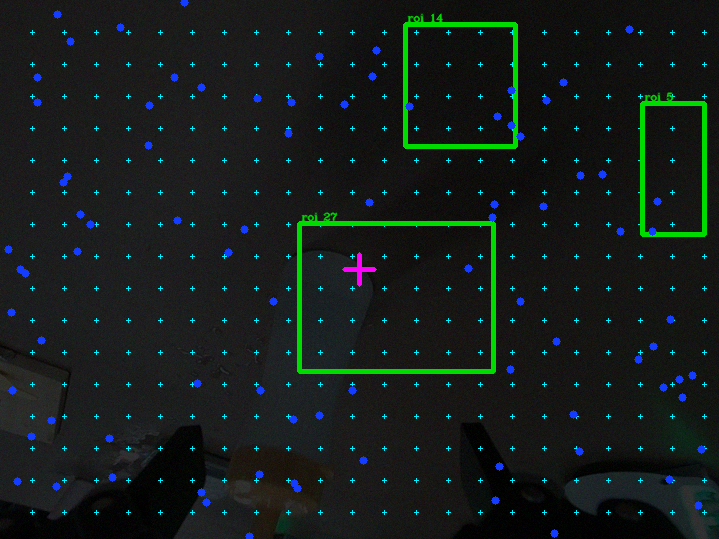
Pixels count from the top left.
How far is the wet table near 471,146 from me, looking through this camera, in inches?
The wet table near 471,146 sits about 9.3 in away.
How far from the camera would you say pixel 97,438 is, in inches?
30.3 in, roughly.
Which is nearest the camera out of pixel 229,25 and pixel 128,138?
Pixel 229,25 sits closer.
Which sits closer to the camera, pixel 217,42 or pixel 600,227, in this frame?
Should be pixel 217,42.
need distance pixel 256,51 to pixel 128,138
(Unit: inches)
About 4.3 in.
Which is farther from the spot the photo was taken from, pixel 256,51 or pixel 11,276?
Pixel 11,276 sits farther back.
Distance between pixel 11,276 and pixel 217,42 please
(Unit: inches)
I get 13.5 in.
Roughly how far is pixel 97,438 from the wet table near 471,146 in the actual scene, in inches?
I'd say 33.0 in.
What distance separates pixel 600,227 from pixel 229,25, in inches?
Roughly 9.2 in in a straight line.
